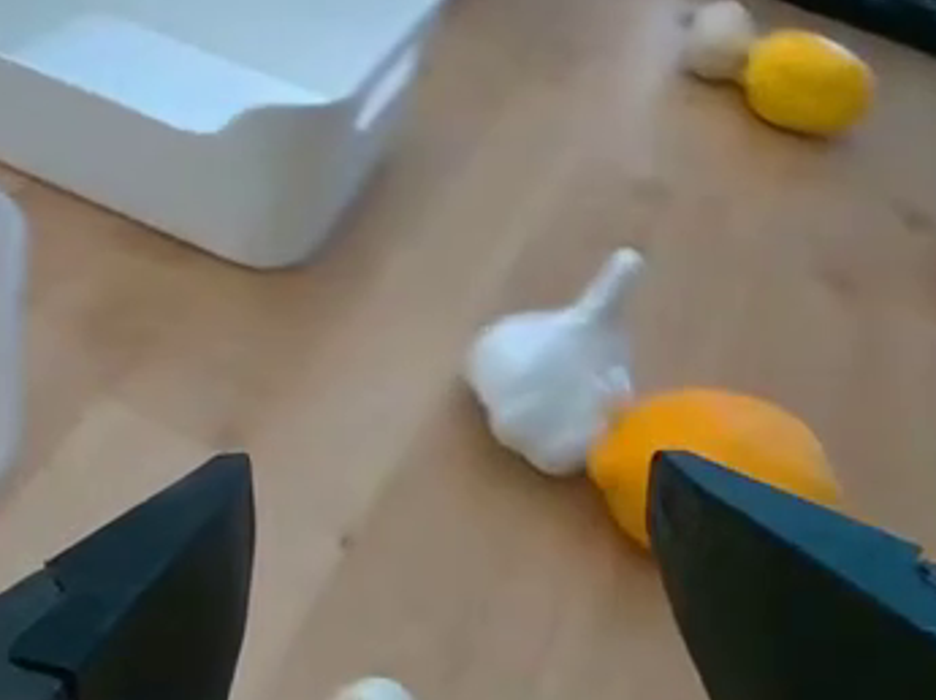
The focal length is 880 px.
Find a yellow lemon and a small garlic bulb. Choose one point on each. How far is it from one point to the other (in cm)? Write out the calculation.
Yellow lemon: at (807, 80), depth ≈ 45.8 cm
Small garlic bulb: at (723, 28), depth ≈ 48.7 cm
Offset in the image plane ≈ 5.0 cm
Depth offset = 48.7 - 45.8 = 2.9 cm
Straight-line distance = √(offset in the image plane² + depth offset²) = √(5.0² + 2.9²) = 5.8 cm
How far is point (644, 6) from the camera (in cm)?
56.2
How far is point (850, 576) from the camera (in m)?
0.07
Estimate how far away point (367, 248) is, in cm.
36.2
